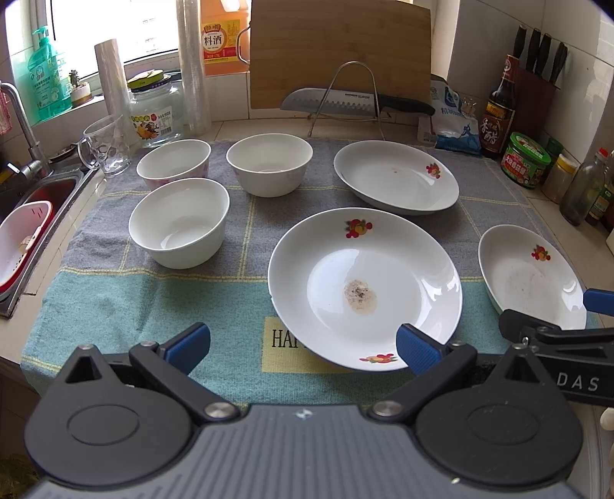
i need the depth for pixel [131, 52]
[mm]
464 millimeters
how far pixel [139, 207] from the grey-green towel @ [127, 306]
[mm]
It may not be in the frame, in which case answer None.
100 millimeters
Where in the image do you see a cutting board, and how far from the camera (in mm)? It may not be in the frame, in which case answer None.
[338, 58], 397 millimeters
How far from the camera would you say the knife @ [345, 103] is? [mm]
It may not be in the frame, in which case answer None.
439 millimeters
